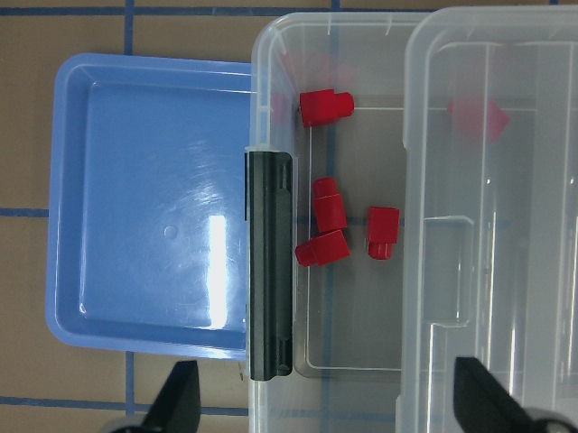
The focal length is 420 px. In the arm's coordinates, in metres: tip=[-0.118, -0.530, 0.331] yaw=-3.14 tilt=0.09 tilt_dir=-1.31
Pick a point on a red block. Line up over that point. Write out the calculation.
Red block: at (323, 107)
Where the gripper would land: (312, 263)
Gap right in the picture ≈ 0.016 m
Gap up in the picture ≈ 0.169 m
Picture right, in the arm's axes = (cos(yaw), sin(yaw)) = (cos(-3.14), sin(-3.14)) = (-1.000, -0.002)
Picture up, in the arm's axes = (-sin(yaw), cos(yaw)) = (0.002, -1.000)
Move = gap right * picture right + gap up * picture up = 0.016 * (-1.000, -0.002) + 0.169 * (0.002, -1.000) = (-0.016, -0.169) m
New position = tip + move = (-0.118, -0.530) + (-0.016, -0.169) = (-0.134, -0.699) m
Distance to move = sqrt((-0.016)^2 + (-0.169)^2) = 0.170 m
Lined up before the move (within 0.02 m)? 0.170 >= 0.02, so no
